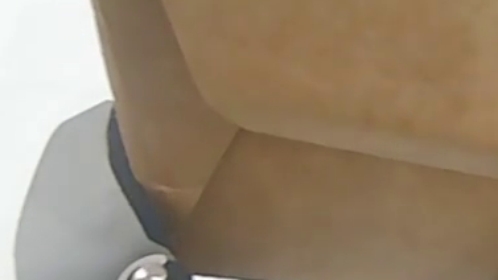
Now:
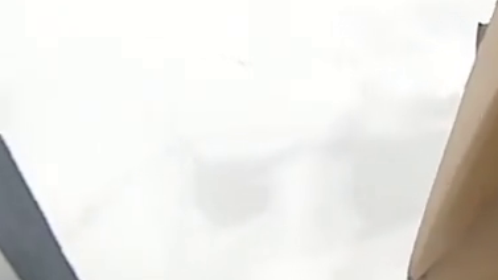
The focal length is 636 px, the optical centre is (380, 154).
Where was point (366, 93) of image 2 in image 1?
hidden
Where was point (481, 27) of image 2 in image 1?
out of view
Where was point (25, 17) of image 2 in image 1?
out of view
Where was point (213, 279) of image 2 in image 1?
hidden
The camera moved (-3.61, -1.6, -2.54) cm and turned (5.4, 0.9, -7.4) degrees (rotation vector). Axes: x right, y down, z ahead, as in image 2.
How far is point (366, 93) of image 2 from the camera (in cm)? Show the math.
Match in image 1: hidden, so can't triangulate
Estimated depth ≈ 45.8 cm
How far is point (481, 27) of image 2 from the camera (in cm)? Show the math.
Match in image 1: out of view, so can't triangulate
Estimated depth ≈ 55.6 cm
